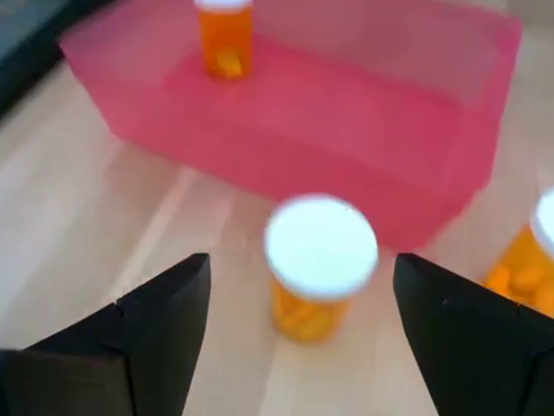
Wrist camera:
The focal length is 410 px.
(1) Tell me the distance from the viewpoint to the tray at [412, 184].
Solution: 19.5 cm.
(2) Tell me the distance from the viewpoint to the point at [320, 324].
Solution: 19.1 cm.
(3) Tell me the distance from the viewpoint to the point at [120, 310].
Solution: 7.2 cm.
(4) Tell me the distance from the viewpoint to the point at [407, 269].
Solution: 10.7 cm.
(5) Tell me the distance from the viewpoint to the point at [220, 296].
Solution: 22.5 cm.
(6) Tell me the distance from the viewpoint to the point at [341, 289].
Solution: 16.3 cm.
